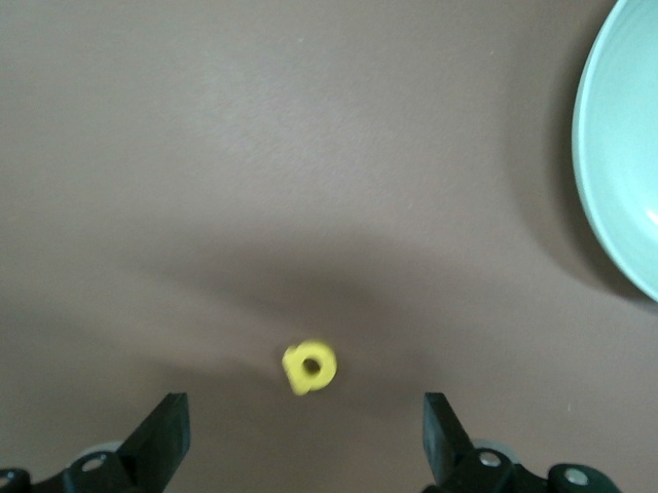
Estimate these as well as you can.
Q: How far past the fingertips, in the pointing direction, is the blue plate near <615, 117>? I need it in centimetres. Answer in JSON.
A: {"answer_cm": 5.0}
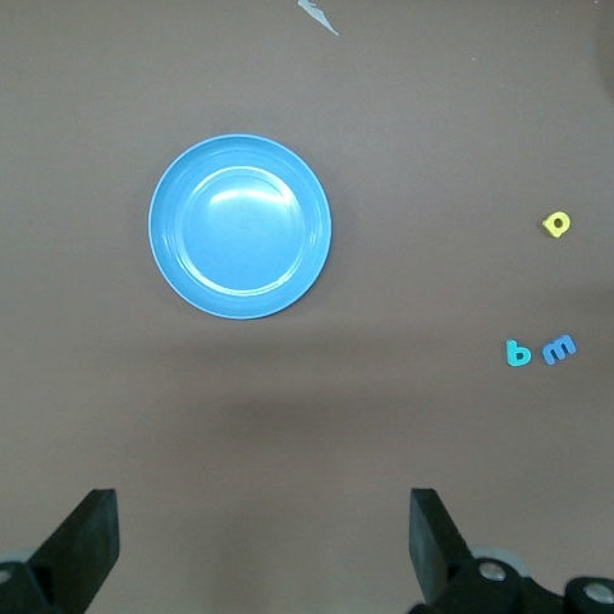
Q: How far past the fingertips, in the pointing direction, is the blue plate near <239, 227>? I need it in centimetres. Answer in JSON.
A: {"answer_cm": 40.1}
